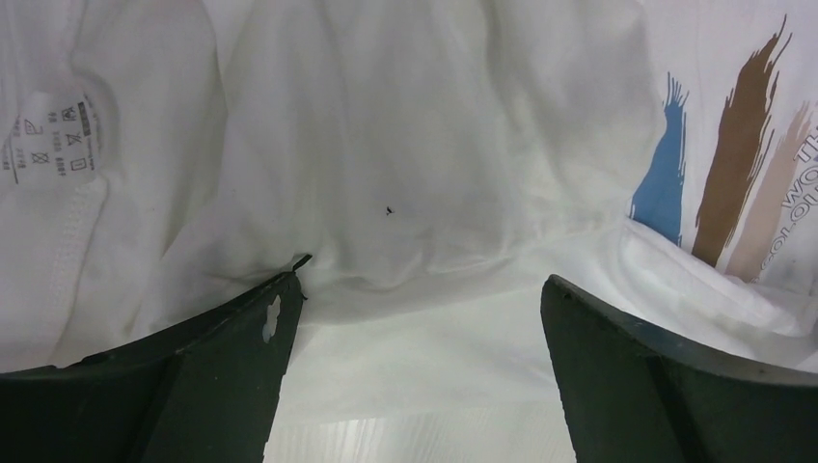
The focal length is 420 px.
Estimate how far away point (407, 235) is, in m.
0.155
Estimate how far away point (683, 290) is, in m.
0.227
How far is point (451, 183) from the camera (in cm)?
15.2
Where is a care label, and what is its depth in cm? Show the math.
Location: (49, 151)
Edge pixels: (50, 95), (50, 188)
Size in the image = 188 − 95 = 93 px
Physical size ≈ 2.5 cm
Distance = focal length × physical size / size in the image = 420 × 2.5 / 93 = 11.3 cm
